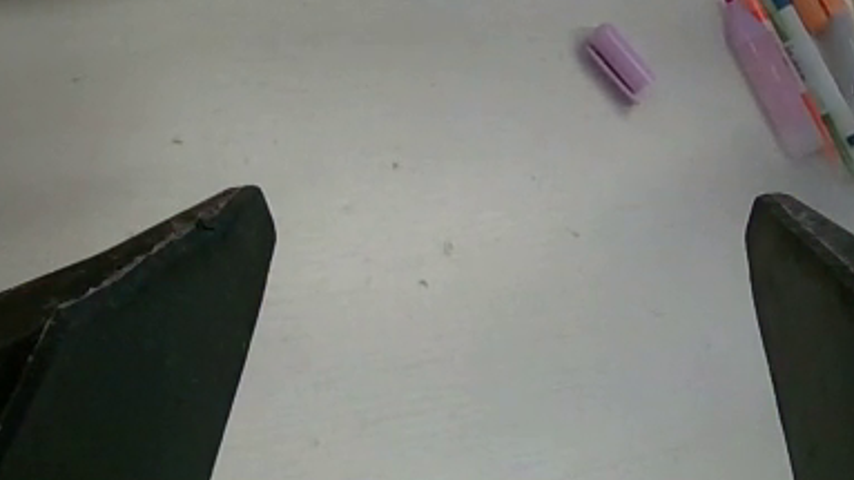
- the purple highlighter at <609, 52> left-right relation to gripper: right
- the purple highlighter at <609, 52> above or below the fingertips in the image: above
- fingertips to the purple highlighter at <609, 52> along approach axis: 9.1 inches
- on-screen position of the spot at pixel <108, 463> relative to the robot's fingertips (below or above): below
